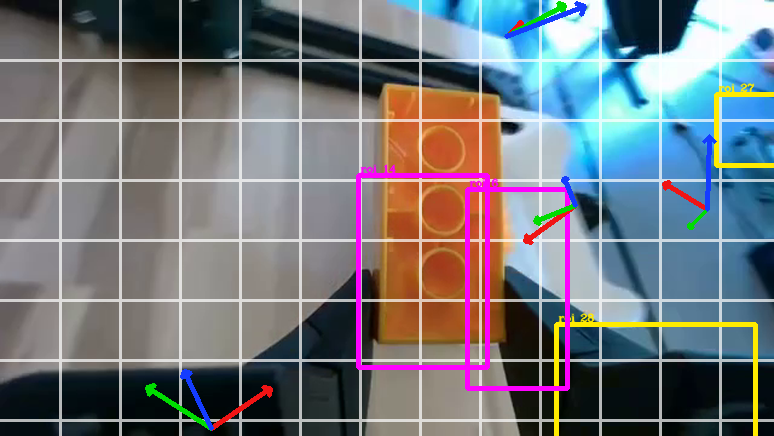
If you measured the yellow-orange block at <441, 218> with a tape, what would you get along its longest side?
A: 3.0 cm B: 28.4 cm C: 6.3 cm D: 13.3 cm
C
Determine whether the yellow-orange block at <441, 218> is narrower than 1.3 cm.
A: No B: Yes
A
